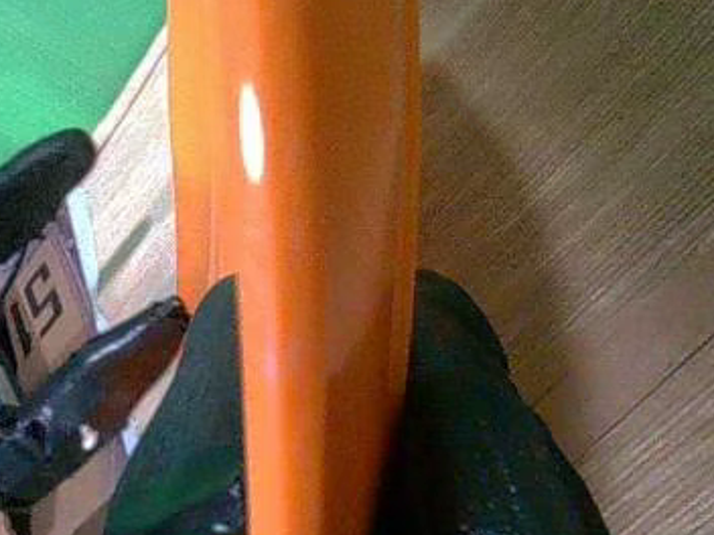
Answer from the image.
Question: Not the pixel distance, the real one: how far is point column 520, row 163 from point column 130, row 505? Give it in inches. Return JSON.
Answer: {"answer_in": 5}

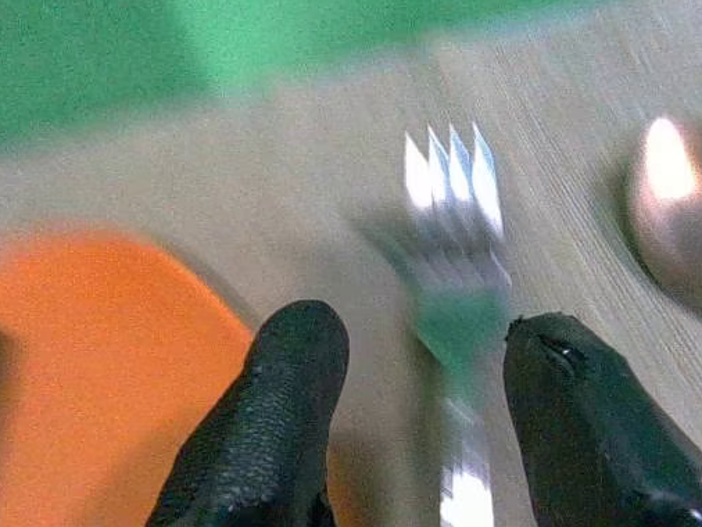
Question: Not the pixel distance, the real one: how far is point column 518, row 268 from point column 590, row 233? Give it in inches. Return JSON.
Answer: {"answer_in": 1}

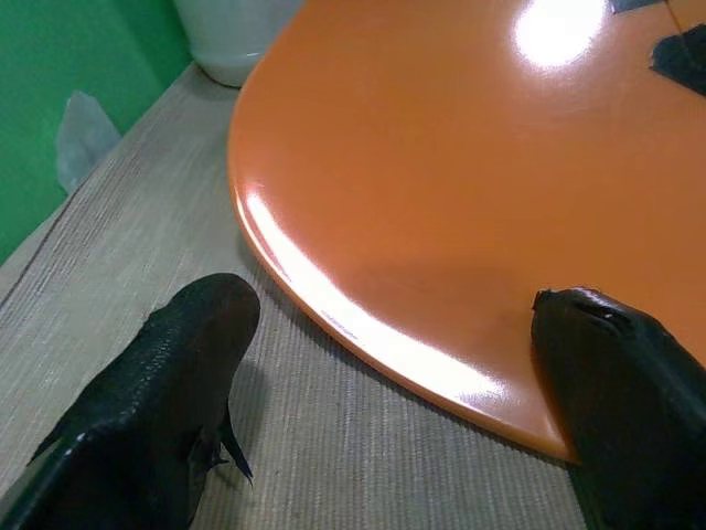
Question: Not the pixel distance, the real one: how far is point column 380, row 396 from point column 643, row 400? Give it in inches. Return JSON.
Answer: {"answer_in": 2}

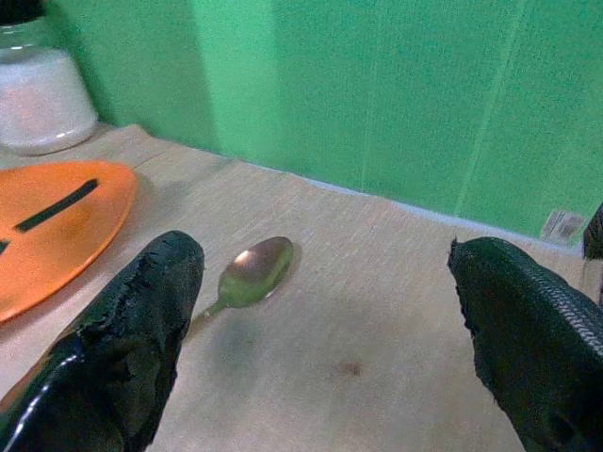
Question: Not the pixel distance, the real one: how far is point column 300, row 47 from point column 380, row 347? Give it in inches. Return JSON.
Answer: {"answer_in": 9}

